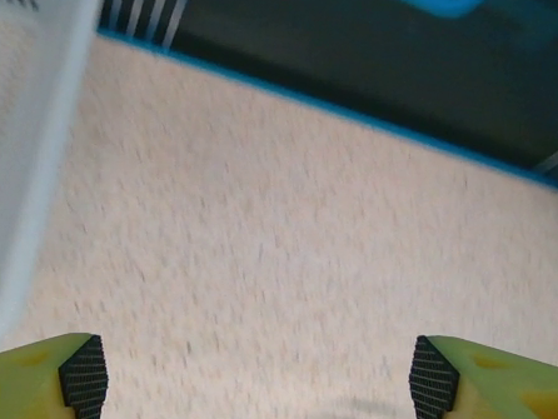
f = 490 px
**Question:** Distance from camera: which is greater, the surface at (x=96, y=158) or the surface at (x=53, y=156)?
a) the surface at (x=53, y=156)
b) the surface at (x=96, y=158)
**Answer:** b) the surface at (x=96, y=158)

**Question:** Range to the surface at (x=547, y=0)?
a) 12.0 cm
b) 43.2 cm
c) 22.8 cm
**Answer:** b) 43.2 cm

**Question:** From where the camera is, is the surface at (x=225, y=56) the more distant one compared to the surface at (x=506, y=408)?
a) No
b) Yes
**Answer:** b) Yes

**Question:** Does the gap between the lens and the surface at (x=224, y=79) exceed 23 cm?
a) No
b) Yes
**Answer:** b) Yes

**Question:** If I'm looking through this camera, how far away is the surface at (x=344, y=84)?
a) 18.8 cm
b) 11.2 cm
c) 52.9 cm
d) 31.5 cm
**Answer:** c) 52.9 cm

